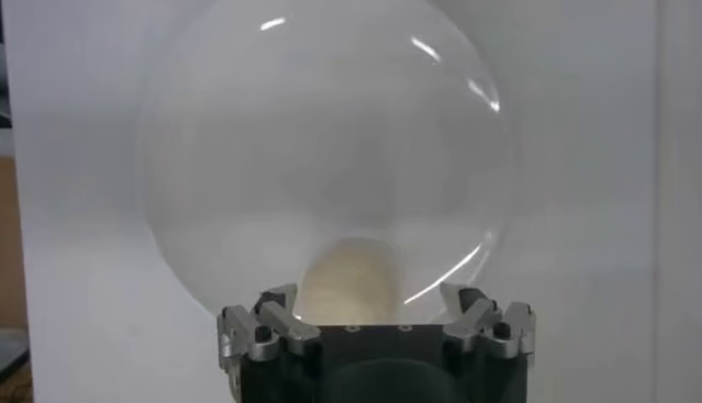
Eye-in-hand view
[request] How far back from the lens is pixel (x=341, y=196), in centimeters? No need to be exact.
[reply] 32 cm
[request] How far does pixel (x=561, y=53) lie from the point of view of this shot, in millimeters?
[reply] 348 mm
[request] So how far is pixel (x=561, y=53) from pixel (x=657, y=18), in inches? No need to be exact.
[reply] 4 in
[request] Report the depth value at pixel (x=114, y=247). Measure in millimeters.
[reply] 305 mm
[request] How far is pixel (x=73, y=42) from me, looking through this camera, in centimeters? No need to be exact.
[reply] 30 cm
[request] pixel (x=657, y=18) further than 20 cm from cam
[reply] yes
